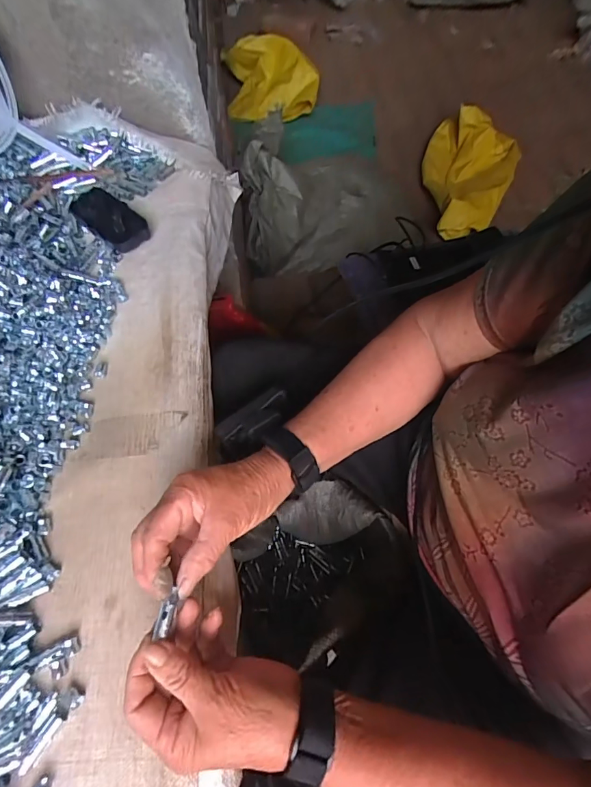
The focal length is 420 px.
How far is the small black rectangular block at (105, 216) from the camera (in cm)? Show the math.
Opposite edges: (79, 195), (141, 244)
True span ≈ 9.8 cm
Apparent span = √((141 - 79)² + (244 - 195)²) = 79 px
Depth = focal length · true span / apparent span = 420 · 9.8 / 79 = 52.1 cm
